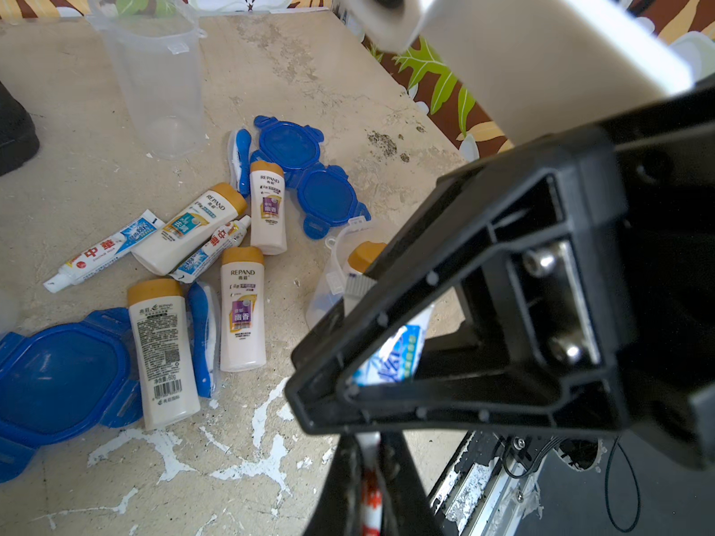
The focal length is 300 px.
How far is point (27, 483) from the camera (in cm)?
21.4
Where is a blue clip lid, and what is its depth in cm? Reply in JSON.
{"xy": [60, 386], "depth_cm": 23.4}
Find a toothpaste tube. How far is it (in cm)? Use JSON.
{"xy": [117, 244], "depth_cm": 29.0}
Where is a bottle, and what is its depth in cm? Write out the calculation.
Location: (156, 302)
Edge pixels: (153, 279), (173, 422)
Apparent size = √((173 - 153)² + (422 - 279)²) = 144 px
Physical size ≈ 11.9 cm
Depth = focal length × physical size / apparent size = 300 × 11.9 / 144 = 24.8 cm
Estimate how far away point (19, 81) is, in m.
0.339
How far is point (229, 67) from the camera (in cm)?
47.0
